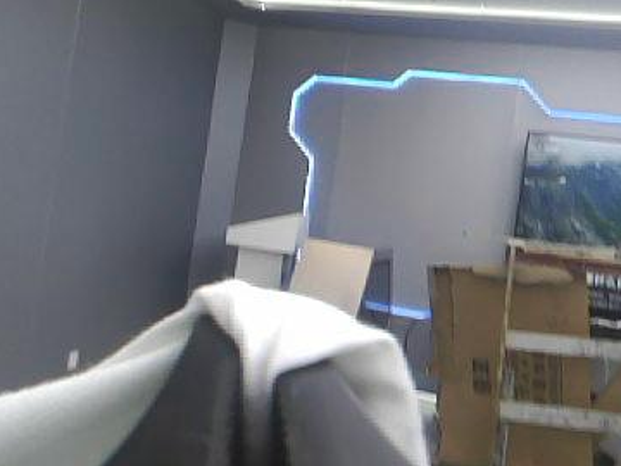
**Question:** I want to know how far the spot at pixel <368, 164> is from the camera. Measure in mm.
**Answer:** Maybe 5670mm.

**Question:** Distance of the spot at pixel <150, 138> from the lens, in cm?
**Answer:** 531.9cm from the camera.

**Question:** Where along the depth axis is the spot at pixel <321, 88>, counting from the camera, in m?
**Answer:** Depth: 5.869m.

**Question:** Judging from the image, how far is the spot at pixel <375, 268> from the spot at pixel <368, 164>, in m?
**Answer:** ~0.709m

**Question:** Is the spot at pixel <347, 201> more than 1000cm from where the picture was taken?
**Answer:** No

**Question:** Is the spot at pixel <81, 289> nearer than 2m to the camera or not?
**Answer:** No

